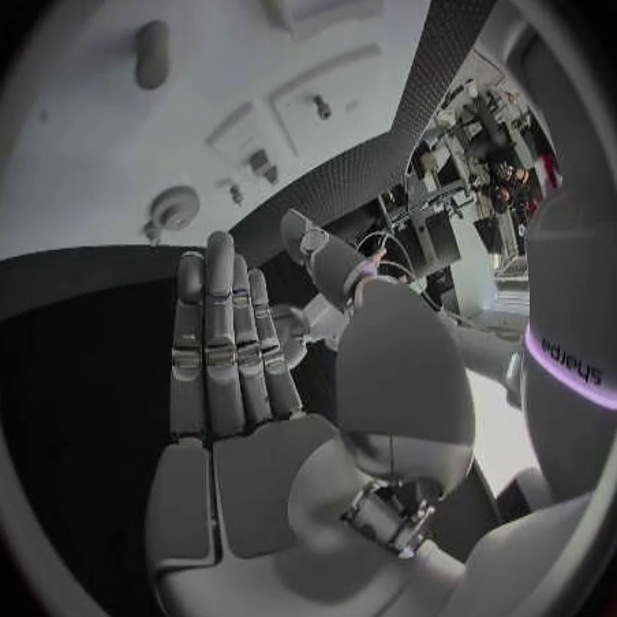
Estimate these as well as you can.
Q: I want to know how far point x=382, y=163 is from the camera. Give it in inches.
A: Roughly 14.4 inches from the viewpoint.
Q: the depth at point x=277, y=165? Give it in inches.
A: Close to 8.9 inches.
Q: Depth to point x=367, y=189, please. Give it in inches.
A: Roughly 19.8 inches from the viewpoint.
